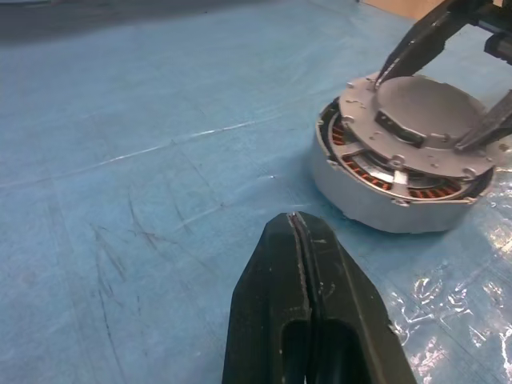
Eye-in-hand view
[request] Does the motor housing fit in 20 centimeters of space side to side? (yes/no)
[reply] yes
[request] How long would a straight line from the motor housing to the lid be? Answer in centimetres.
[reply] 5.4
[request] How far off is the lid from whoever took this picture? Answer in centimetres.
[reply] 16.7
